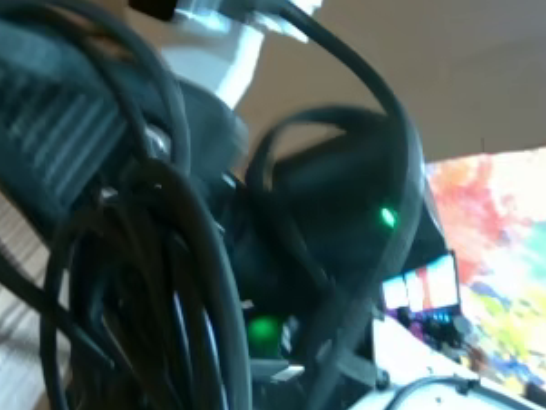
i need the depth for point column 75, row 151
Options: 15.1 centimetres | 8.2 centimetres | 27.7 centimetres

15.1 centimetres

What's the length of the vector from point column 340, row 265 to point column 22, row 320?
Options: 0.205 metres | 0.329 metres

0.329 metres

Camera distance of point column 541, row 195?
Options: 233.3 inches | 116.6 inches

116.6 inches

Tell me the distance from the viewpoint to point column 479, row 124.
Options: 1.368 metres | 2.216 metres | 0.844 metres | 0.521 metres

0.844 metres

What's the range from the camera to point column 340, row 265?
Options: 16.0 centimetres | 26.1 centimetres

26.1 centimetres

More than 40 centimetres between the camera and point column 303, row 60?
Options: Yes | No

Yes

